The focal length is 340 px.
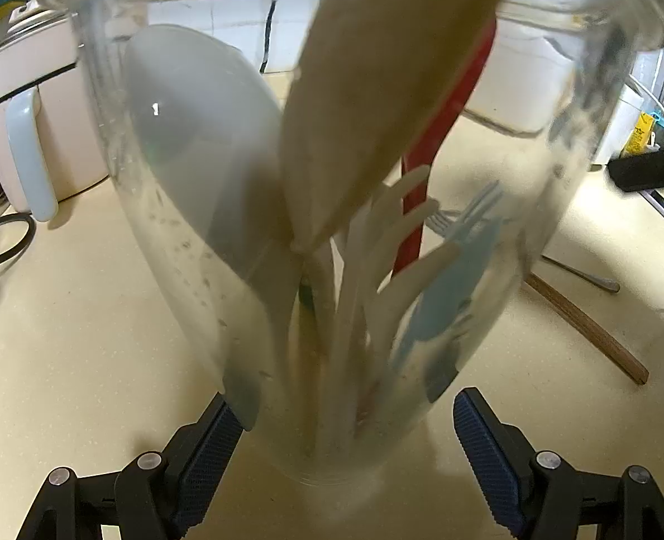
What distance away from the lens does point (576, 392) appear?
14.1cm

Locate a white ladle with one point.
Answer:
(190, 133)

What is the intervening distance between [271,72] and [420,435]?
48.5 centimetres

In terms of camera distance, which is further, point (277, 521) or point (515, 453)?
point (277, 521)

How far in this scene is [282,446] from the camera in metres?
0.12

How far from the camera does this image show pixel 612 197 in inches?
13.55

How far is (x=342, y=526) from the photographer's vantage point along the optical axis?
0.10m

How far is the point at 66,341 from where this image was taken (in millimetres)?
152

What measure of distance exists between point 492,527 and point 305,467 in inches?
3.18

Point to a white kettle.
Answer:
(28, 105)

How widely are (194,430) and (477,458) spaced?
0.271ft

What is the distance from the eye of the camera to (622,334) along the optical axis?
0.561 ft

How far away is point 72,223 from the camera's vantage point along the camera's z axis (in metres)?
0.24

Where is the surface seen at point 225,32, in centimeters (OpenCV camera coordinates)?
(-14.5, -31.8, 36.4)

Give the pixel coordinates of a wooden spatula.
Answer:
(385, 89)

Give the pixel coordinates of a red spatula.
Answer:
(424, 151)

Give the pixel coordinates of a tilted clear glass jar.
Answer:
(178, 234)

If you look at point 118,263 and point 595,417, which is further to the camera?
point 118,263

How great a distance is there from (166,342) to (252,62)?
411mm

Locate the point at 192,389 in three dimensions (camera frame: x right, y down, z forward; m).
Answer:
(-0.064, 0.053, 0.140)

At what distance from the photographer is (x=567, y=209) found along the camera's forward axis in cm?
29.0

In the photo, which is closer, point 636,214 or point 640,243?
point 640,243
